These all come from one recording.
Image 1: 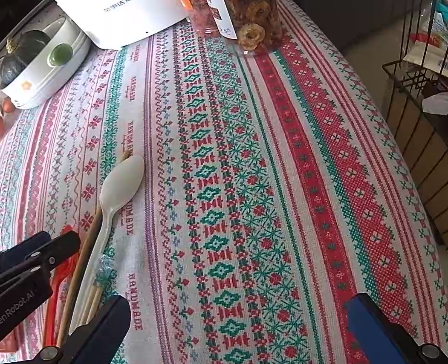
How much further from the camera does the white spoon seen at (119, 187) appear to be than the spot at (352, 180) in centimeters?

About 4.6 centimeters

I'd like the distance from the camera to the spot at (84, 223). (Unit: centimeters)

About 20.4 centimeters

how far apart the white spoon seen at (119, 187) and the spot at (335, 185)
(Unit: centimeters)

About 15.6 centimeters

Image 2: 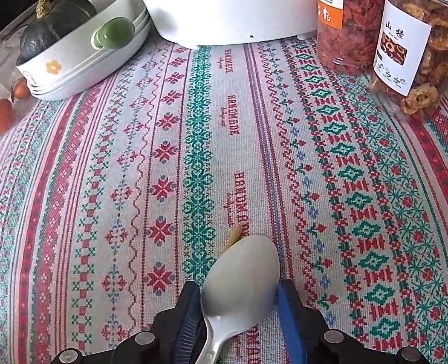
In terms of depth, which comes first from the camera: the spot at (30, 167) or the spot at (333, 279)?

The spot at (333, 279)

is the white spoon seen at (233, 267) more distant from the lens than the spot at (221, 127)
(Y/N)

N

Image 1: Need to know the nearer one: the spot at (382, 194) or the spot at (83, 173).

The spot at (382, 194)

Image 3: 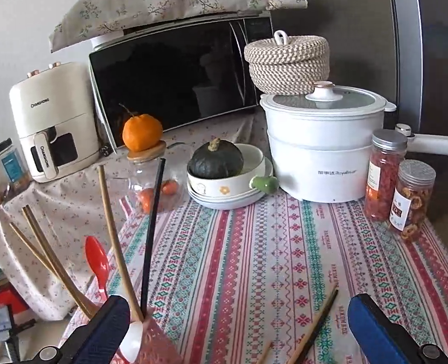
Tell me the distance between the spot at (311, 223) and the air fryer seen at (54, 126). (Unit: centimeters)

About 61.2 centimeters

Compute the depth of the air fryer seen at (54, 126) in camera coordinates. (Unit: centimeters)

About 54.1 centimeters

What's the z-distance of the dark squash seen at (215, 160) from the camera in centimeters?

About 46.3 centimeters

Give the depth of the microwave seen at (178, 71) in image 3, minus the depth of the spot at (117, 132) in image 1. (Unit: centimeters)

32.9 centimeters

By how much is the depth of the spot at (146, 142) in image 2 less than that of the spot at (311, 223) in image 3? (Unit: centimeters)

22.6 centimeters

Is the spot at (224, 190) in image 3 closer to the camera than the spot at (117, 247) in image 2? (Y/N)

N

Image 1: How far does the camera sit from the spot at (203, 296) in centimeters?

About 14.9 centimeters

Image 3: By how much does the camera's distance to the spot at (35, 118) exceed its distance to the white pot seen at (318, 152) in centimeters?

About 12.6 centimeters

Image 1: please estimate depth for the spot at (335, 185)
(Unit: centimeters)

About 15.1 centimeters

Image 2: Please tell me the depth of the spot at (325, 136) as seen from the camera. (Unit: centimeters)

About 15.9 centimeters

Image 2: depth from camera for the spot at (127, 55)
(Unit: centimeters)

About 24.6 centimeters

